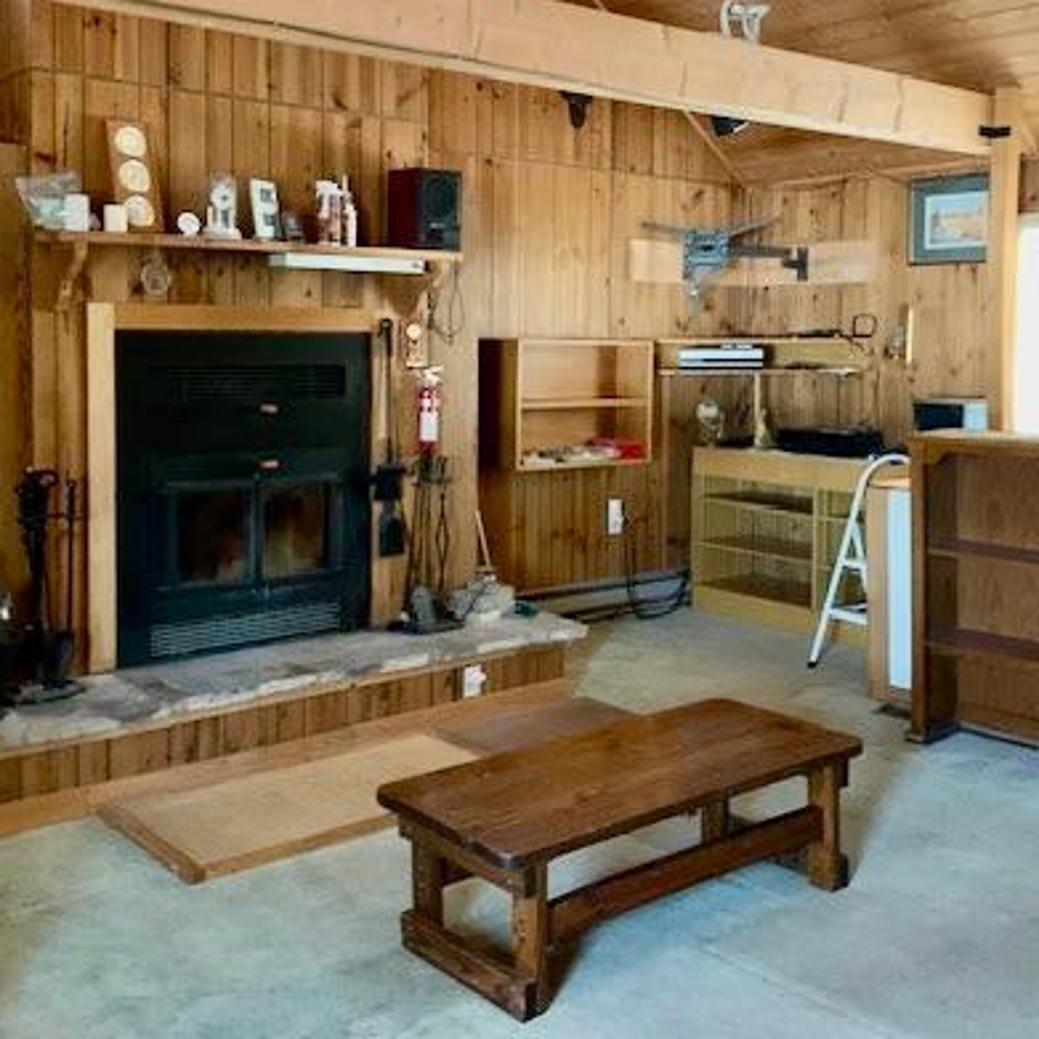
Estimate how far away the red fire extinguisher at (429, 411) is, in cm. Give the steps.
Opposite edges: (430, 365), (428, 456)
Real size ≈ 37.2 cm
Size in pixels = √((430 - 428)² + (456 - 365)²) = 91 px
Focal length ≈ 1240 px
Distance from the camera = focal length × real size / size in pixels = 1240 × 37.2 / 91 = 506.9 cm
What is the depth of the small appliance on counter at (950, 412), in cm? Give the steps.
Opposite edges: (911, 414), (989, 414)
Real size ≈ 34.9 cm
Size in pixels = 989 - 911 = 78 px
Distance from the camera = focal length × real size / size in pixels = 1240 × 34.9 / 78 = 554.8 cm
